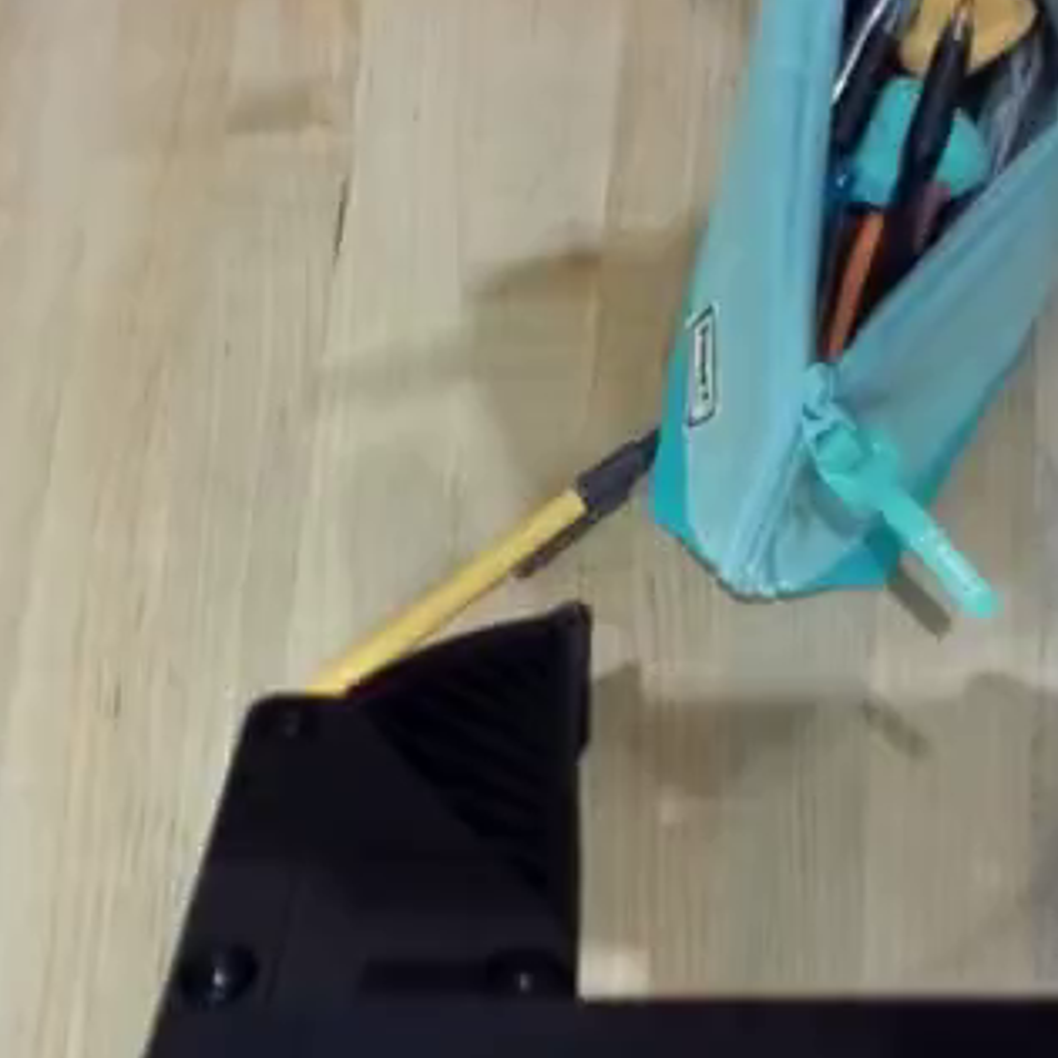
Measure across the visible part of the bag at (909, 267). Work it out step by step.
Actual size ≈ 9.3 cm
Edge pixels: (710, 219), (1046, 301)
Apparent size = sqrt((1046 - 710)^2 + (301 - 219)^2) = 346 px
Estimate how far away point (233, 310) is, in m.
0.415
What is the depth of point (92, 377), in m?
0.418
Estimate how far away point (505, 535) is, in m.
0.383
